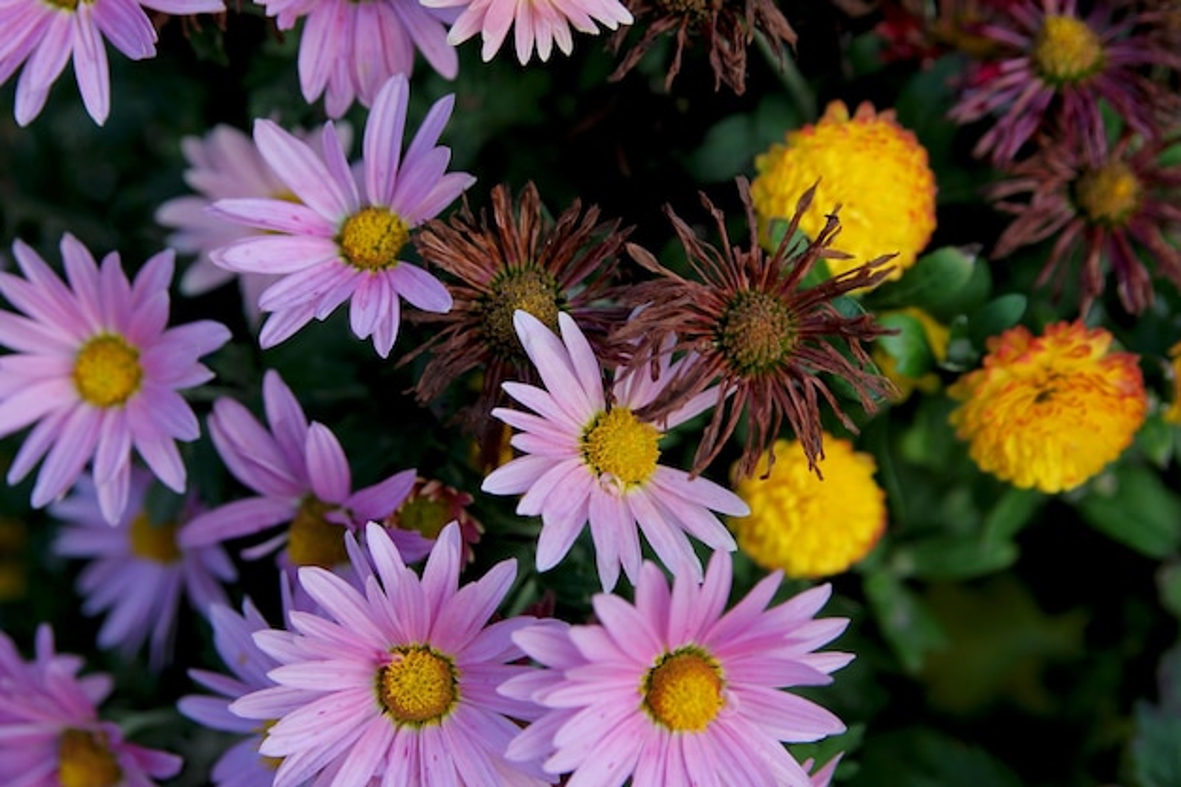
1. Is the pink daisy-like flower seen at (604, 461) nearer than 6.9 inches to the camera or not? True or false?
False.
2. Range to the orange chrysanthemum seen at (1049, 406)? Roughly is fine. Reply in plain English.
14 inches.
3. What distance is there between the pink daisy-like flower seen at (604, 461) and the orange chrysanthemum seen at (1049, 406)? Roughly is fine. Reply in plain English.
I'd say 3 inches.
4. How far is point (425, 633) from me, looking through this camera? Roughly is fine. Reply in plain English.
Looks like 13 inches.
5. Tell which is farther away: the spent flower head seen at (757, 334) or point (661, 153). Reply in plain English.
The farther one is point (661, 153).
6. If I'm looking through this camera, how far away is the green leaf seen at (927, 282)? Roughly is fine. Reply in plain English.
Estimated at 14 inches.
